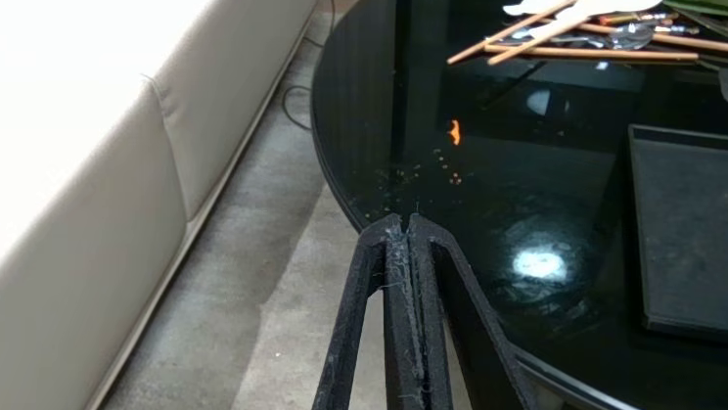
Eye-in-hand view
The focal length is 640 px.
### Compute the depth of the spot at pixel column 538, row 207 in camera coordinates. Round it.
approximately 22 in

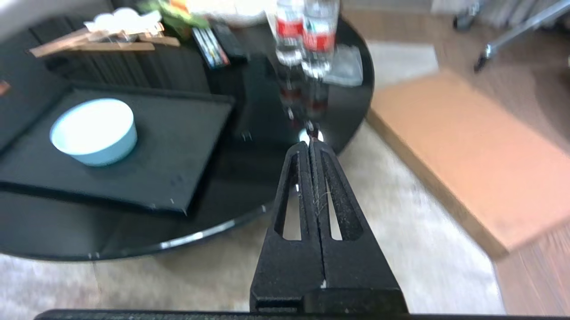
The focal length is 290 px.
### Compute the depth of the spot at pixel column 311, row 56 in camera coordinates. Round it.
approximately 23 in

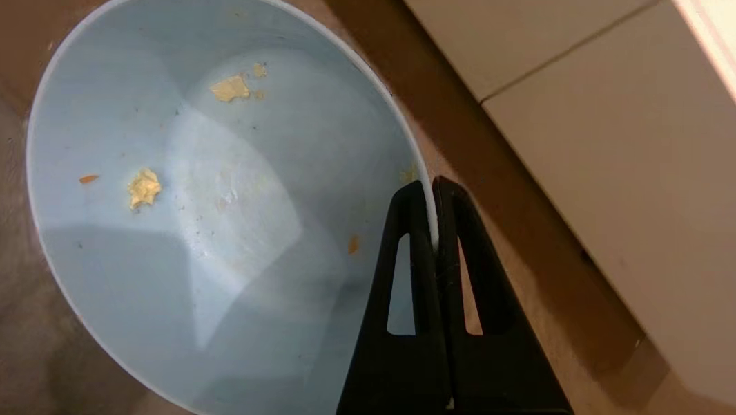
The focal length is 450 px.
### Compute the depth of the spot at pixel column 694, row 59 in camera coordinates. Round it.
approximately 14 in

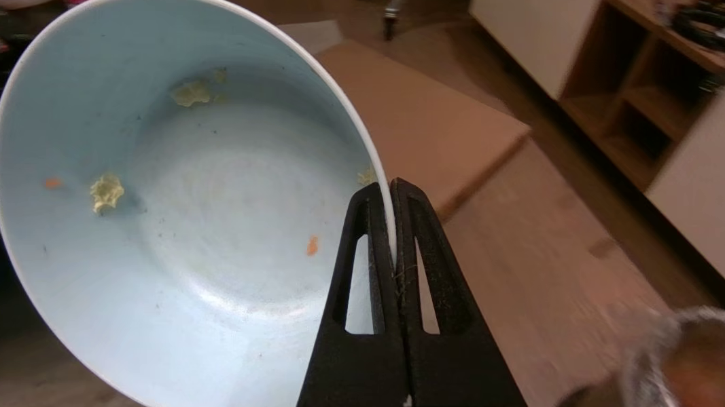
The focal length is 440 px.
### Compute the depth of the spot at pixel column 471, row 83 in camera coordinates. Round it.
approximately 58 in

